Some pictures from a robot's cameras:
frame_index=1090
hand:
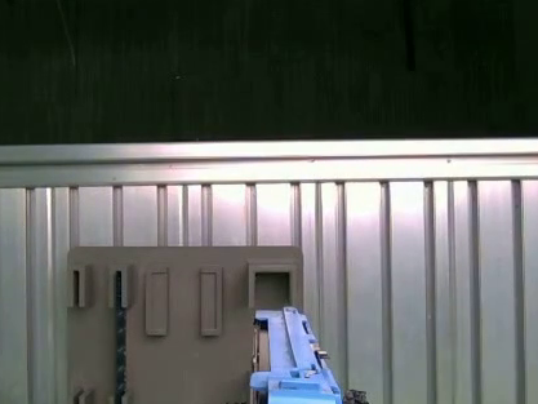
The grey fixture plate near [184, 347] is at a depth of 43.9cm.
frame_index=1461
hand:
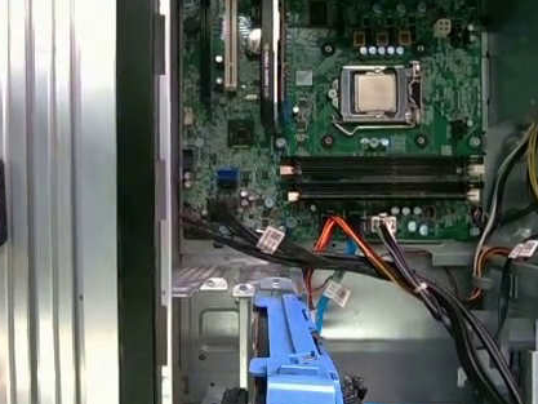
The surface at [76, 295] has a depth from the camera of 43.4cm.
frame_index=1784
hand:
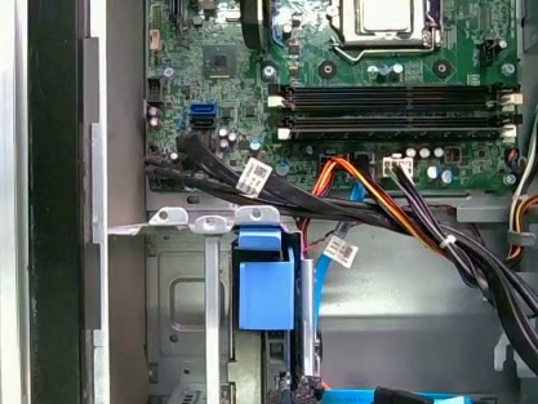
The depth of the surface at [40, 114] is 18.0cm.
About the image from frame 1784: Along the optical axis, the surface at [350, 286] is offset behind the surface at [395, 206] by 7.1cm.
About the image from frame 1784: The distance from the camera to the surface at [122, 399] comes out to 26.8cm.
